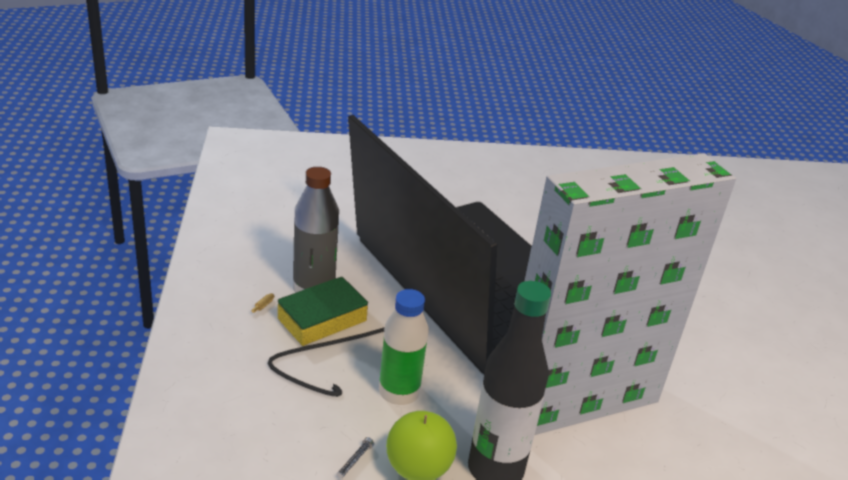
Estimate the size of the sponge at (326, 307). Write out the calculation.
Physical size ≈ 9.7 cm
Edge pixels: (284, 324), (360, 295)
Size in the image = √((360 - 284)² + (324 - 295)²) = 81 px
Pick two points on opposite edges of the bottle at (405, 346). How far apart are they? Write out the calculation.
Physical size ≈ 4.4 cm
Edge pixels: (383, 344), (425, 349)
Size in the image = √((425 - 383)² + (349 - 344)²) = 42 px
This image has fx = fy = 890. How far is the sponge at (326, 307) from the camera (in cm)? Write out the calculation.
Distance = focal length × physical size / size in the image = 890 × 9.7 / 81 = 106.6 cm
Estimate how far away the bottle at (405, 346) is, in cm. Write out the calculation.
Distance = focal length × physical size / size in the image = 890 × 4.4 / 42 = 93.2 cm
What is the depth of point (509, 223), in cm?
130.5
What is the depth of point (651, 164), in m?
0.860
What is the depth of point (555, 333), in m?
0.880
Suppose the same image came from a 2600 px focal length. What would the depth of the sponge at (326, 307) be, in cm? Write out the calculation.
Distance = focal length × physical size / size in the image = 2600 × 9.7 / 81 = 311.4 cm
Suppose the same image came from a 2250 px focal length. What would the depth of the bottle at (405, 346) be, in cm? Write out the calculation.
Distance = focal length × physical size / size in the image = 2250 × 4.4 / 42 = 235.7 cm
